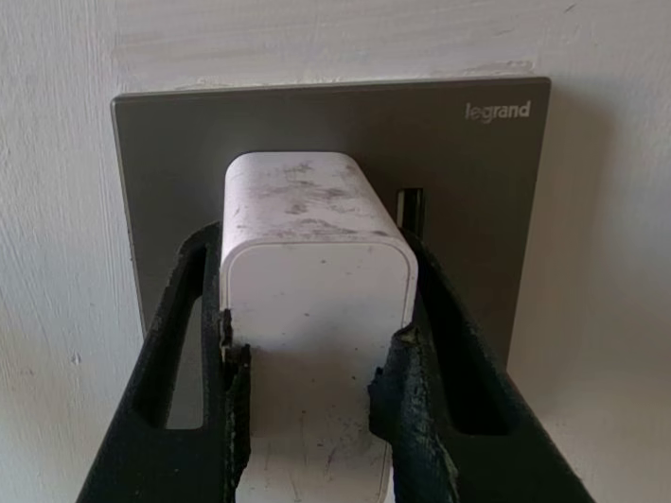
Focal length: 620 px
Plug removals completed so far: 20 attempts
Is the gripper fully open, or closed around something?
Closed around the white adapter
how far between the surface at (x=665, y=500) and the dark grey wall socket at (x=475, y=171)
0.123 m
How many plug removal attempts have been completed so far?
20 attempts
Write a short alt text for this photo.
A black gripper holds a scuffed white adapter at a dark grey Legrand wall plate.
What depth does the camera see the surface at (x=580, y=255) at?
0.157 m
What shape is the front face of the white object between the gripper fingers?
Rectangle with rounded corners
